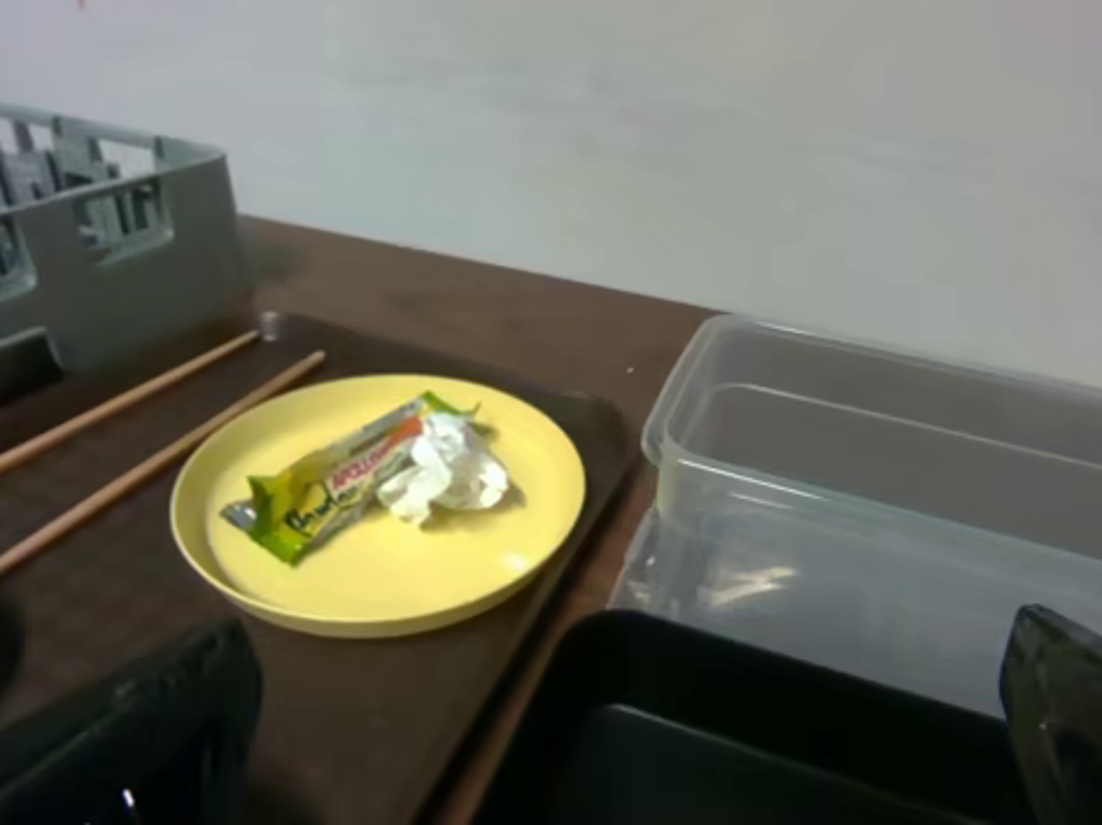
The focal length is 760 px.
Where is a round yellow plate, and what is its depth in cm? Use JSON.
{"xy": [397, 579], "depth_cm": 32.9}
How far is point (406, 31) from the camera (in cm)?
59.2
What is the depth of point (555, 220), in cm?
62.9
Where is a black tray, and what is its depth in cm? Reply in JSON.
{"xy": [686, 728], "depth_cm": 28.0}
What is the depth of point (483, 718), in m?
0.275
